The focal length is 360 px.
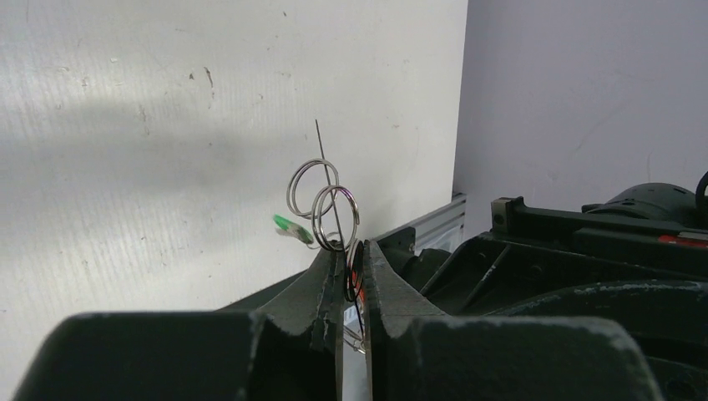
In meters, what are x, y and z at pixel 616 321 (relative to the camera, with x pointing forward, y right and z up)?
(0.140, 0.101, -0.046)

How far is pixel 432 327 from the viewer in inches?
1.30

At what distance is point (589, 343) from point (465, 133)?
2.405 ft

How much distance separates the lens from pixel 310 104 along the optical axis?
417 millimetres

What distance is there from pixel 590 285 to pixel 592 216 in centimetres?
4.4

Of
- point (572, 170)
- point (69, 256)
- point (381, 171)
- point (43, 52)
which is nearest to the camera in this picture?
point (43, 52)

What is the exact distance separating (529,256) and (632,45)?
526 millimetres

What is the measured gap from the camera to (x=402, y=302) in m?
0.082

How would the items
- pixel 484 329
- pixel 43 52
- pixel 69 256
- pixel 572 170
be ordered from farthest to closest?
1. pixel 572 170
2. pixel 69 256
3. pixel 43 52
4. pixel 484 329

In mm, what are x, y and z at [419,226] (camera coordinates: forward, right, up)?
(640, 106, -41)

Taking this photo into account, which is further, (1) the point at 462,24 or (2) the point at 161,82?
(1) the point at 462,24

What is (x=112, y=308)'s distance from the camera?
0.982ft

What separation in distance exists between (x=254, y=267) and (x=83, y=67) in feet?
0.774

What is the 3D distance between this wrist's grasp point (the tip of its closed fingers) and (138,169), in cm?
23.7

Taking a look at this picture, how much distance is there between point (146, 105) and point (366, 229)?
327 millimetres

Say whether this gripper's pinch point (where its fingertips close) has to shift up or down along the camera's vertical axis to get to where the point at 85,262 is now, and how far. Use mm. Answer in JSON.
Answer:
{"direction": "down", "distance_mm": 28}

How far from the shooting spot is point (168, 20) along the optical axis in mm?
292

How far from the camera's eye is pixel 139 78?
28.4 centimetres

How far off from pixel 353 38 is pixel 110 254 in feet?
1.149

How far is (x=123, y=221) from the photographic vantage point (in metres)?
0.294

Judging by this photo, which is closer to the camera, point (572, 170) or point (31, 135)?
point (31, 135)

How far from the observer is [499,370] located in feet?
0.101

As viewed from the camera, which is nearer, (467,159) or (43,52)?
(43,52)

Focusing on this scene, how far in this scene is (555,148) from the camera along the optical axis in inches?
24.65

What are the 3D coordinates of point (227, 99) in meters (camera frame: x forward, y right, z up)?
(0.342, -0.125, 0.098)

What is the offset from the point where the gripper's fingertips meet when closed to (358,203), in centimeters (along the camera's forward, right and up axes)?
(36.3, 0.1, 1.8)

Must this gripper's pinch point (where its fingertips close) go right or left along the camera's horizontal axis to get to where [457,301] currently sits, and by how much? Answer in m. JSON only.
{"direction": "right", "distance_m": 0.050}
